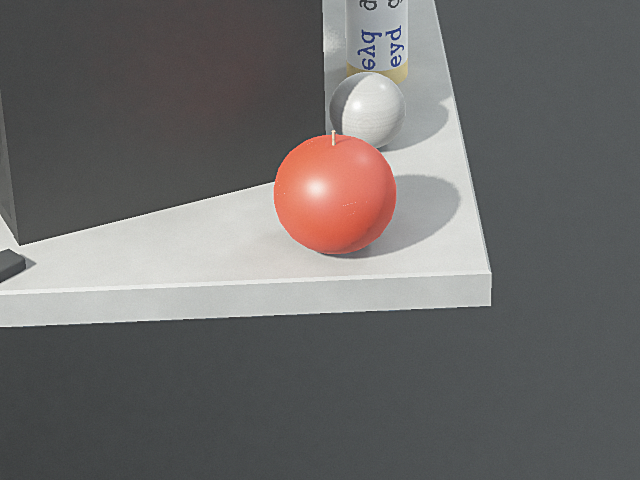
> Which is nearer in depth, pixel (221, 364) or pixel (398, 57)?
Pixel (398, 57).
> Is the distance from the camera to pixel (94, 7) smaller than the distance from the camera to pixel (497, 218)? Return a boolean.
True
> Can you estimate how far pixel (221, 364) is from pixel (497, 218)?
About 0.46 m.
